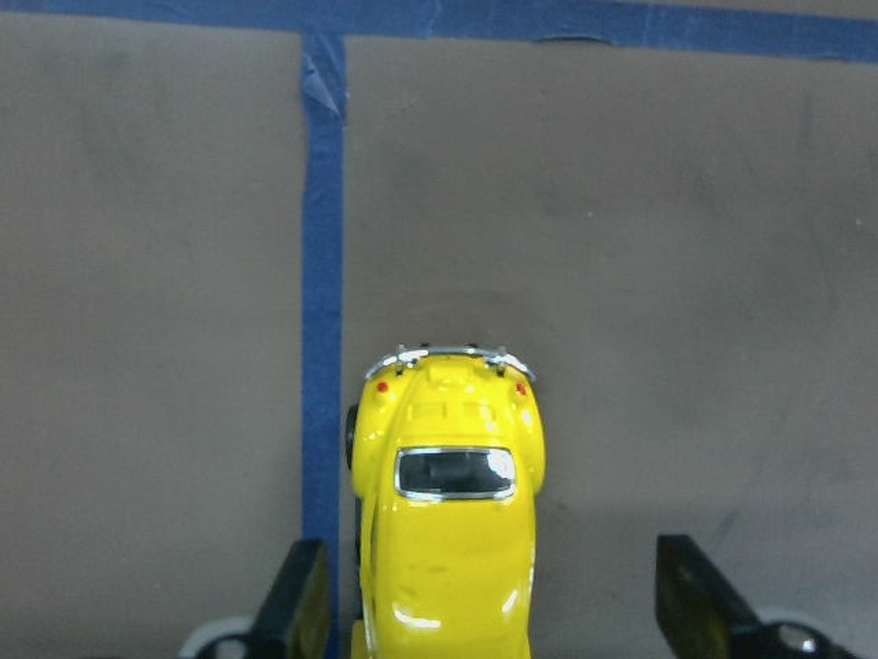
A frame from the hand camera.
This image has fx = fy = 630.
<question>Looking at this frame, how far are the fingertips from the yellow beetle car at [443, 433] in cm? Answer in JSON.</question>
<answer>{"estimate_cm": 4.1}</answer>
